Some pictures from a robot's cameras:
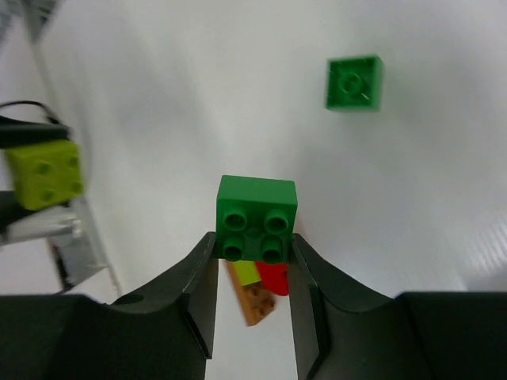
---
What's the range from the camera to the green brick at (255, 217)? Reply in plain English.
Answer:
About 4.9 inches from the camera.
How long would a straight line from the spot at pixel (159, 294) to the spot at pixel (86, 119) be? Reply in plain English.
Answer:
~15.6 inches
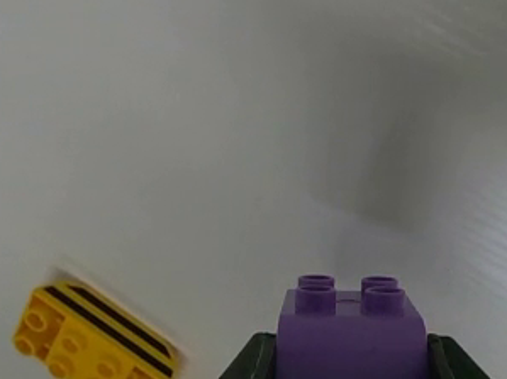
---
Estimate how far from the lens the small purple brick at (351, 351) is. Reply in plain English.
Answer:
Roughly 5.1 inches.
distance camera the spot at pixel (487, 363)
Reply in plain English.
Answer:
Roughly 8.5 inches.
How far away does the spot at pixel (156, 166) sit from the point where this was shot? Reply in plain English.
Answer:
Depth: 9.5 inches.
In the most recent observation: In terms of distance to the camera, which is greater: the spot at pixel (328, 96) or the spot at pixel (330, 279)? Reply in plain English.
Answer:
The spot at pixel (328, 96) lies farther out.
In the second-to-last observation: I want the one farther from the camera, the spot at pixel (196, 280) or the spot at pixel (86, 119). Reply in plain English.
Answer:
The spot at pixel (86, 119).
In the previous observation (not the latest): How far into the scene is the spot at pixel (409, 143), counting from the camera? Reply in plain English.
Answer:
Maybe 8.0 inches.
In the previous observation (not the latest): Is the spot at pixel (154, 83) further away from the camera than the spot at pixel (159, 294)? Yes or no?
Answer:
yes
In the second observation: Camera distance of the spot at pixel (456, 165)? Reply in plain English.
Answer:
The spot at pixel (456, 165) sits about 7.7 inches away.
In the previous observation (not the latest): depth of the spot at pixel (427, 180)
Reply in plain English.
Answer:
The depth is 7.8 inches.
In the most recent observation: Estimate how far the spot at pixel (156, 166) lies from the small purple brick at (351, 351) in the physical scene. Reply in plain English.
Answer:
~5.1 inches
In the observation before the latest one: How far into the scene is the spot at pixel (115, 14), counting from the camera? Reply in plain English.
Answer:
I'd estimate 13.8 inches.
